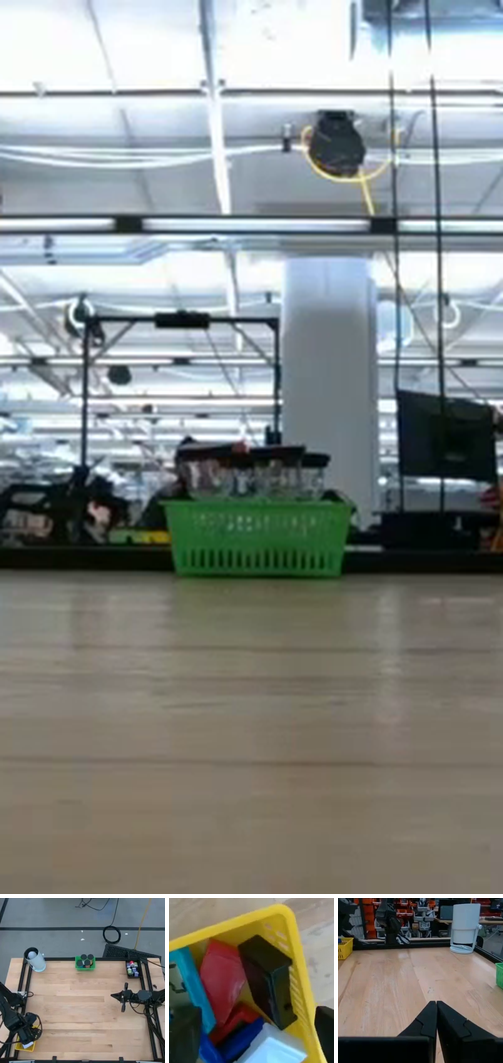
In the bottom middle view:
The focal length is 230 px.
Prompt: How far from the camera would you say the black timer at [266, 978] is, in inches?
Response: 5.1

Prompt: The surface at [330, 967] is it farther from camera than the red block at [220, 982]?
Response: Yes

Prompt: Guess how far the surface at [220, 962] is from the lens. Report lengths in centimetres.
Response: 15.5

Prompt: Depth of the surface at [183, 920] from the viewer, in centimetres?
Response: 16.0

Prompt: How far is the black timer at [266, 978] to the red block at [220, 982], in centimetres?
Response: 4.2

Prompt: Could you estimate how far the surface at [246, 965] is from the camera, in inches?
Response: 5.8

